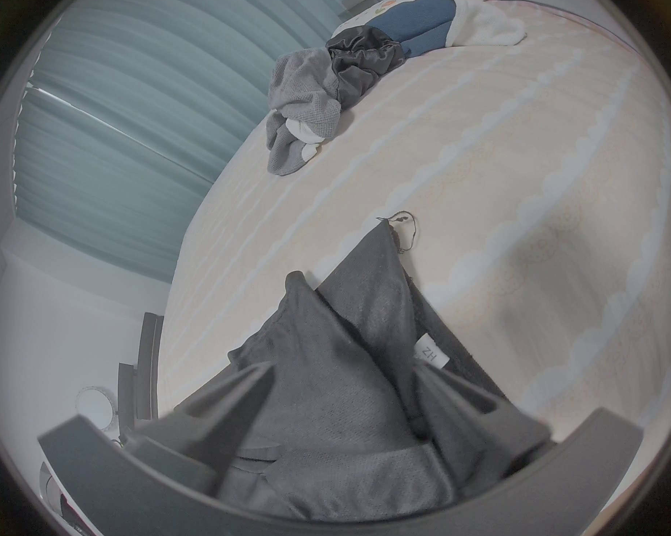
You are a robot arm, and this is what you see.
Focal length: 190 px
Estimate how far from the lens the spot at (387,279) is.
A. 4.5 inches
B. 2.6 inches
A

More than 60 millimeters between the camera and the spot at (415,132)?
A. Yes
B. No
A

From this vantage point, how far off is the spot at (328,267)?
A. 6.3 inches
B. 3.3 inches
A

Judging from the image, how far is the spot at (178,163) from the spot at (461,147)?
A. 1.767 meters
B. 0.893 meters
A

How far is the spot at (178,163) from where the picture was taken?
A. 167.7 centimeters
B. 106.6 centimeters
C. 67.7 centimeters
B

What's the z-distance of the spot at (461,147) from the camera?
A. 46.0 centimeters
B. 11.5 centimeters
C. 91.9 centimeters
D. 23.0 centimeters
B

